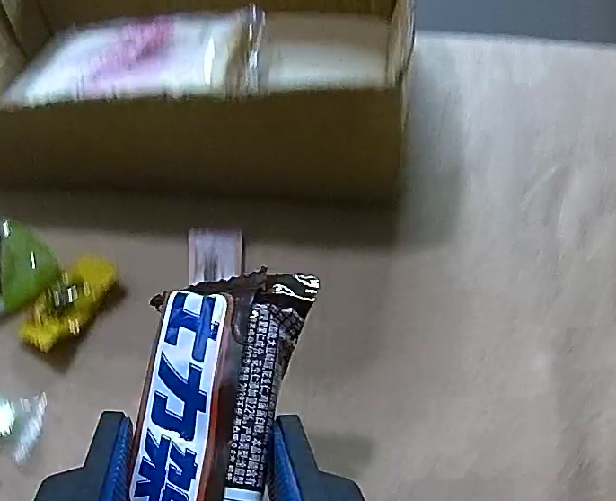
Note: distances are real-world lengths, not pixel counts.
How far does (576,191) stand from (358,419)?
15.3cm

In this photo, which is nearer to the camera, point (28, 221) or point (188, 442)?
point (188, 442)

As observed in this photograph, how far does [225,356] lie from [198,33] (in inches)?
7.90

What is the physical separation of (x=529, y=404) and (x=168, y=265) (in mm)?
152

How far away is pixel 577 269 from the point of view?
0.703 feet

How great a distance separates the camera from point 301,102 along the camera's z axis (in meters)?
0.19

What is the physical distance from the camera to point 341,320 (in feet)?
0.67

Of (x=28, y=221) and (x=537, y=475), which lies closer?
(x=537, y=475)

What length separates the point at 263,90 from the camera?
188 mm

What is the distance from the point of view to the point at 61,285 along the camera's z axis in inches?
8.36

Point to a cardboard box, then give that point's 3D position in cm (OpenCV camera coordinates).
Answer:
(189, 143), at (-4.6, -4.3, 21.6)

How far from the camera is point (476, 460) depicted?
6.61 inches

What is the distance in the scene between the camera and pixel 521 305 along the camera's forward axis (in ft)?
0.67

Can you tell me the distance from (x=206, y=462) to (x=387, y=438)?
87 mm

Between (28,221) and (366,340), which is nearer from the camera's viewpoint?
(366,340)

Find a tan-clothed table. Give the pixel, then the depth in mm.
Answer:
(593,351), 190 mm

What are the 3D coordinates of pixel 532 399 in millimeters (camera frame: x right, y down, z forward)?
(81, 50, 180)

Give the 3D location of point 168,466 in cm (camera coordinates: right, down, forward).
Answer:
(-2.7, 4.4, 10.4)

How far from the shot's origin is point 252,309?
0.399 ft
